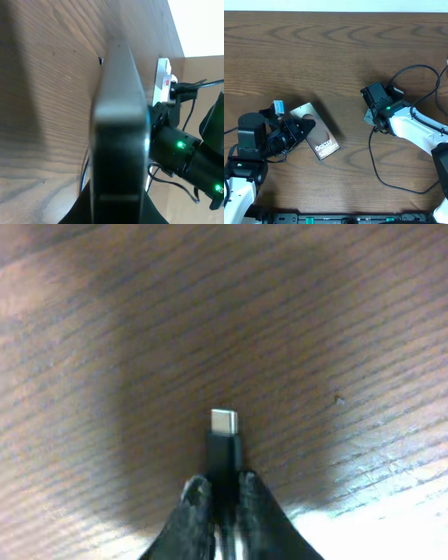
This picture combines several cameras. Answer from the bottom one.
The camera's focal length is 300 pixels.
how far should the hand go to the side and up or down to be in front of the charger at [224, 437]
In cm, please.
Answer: 0.2cm right, then 1.8cm up.
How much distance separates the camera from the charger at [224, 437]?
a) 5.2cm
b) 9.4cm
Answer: b)
